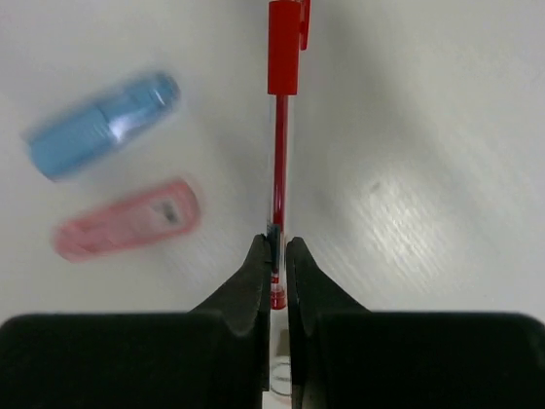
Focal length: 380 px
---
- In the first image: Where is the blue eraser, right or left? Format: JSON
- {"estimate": "left"}
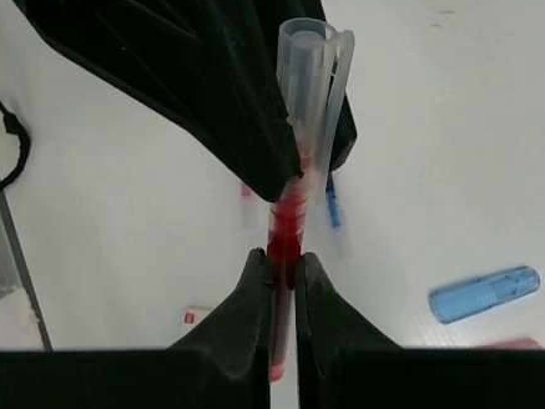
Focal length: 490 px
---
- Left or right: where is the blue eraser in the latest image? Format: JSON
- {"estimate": "right"}
